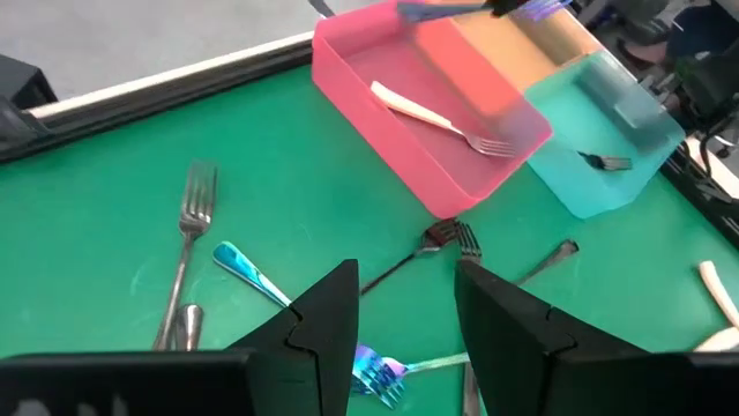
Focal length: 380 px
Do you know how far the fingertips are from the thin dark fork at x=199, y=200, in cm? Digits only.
27.7
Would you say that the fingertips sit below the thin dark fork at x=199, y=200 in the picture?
yes
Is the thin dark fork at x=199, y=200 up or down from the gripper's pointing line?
down
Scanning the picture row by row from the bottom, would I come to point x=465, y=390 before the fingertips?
yes
